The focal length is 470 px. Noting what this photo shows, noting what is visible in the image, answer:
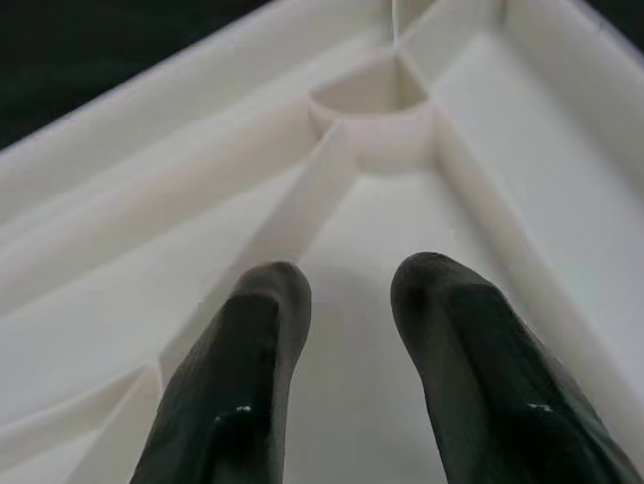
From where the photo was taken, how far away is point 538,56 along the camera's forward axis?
138 mm

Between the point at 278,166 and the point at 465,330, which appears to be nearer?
the point at 465,330

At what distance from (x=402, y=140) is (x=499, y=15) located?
0.053m

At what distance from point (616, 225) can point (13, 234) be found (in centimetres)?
20.3

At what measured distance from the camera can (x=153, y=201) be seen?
0.160 m

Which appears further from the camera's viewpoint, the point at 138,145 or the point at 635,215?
the point at 138,145

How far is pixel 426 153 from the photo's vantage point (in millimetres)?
141

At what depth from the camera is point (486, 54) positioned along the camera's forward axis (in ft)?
0.502

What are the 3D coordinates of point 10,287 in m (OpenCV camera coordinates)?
(-0.117, 0.017, 0.171)

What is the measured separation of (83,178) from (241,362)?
0.142m

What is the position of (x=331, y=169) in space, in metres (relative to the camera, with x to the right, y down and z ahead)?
(0.003, -0.022, 0.141)

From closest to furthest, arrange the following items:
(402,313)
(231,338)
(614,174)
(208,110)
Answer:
(231,338) → (402,313) → (614,174) → (208,110)

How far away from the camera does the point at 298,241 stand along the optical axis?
14.5 cm

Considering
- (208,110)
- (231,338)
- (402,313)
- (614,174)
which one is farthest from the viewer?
(208,110)

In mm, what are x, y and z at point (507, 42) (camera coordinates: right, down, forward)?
(59, -64, 150)

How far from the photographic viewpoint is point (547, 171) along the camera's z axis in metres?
0.126

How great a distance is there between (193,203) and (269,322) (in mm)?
98

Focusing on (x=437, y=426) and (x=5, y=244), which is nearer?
(x=437, y=426)

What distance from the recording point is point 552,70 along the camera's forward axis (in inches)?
5.32

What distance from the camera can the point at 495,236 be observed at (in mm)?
123

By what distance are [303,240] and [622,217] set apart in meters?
0.085

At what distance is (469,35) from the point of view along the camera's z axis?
152 millimetres

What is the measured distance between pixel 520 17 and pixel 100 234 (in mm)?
155
